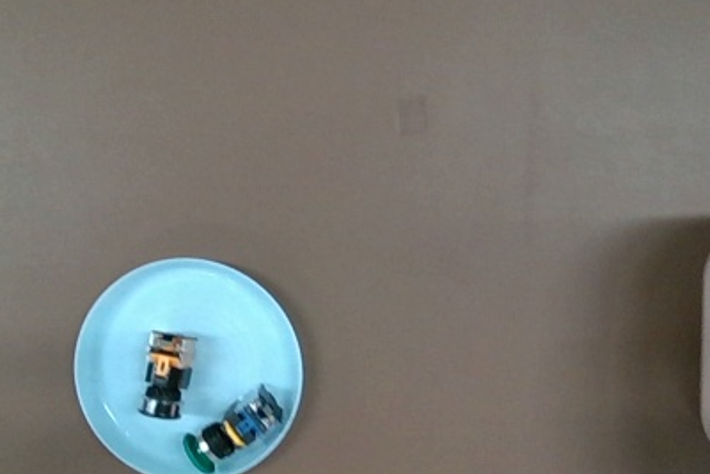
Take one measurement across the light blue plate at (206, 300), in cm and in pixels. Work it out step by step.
True size ≈ 18.4 cm
Opposite edges: (75, 371), (302, 371)
Apparent size = 302 − 75 = 227 px
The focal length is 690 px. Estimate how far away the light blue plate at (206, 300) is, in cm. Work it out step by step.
Distance = focal length × true size / apparent size = 690 × 18.4 / 227 = 55.9 cm
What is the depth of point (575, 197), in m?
0.544
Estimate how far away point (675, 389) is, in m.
0.558
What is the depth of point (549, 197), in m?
0.544
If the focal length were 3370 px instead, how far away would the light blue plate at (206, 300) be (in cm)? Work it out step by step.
Distance = focal length × true size / apparent size = 3370 × 18.4 / 227 = 273.2 cm
